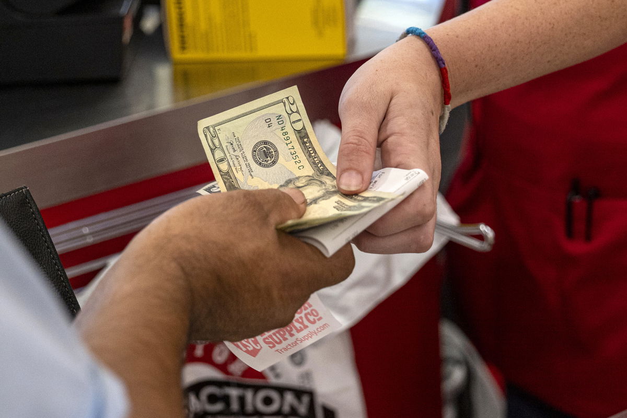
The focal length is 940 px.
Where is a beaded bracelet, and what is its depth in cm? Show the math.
Location: (442, 71)
Edge pixels: (418, 27), (445, 126)
Apparent size = √((445 - 418)² + (126 - 27)²) = 103 px
True size ≈ 6.6 cm
Depth = focal length × true size / apparent size = 940 × 6.6 / 103 = 60.2 cm
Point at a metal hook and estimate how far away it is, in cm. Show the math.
Location: (466, 234)
Edge pixels: (435, 226), (493, 241)
Apparent size = √((493 - 435)² + (241 - 226)²) = 60 px
True size ≈ 4.4 cm
Depth = focal length × true size / apparent size = 940 × 4.4 / 60 = 68.9 cm
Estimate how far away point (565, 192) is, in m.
0.70
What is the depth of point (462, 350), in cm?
90.2
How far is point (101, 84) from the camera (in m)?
0.73
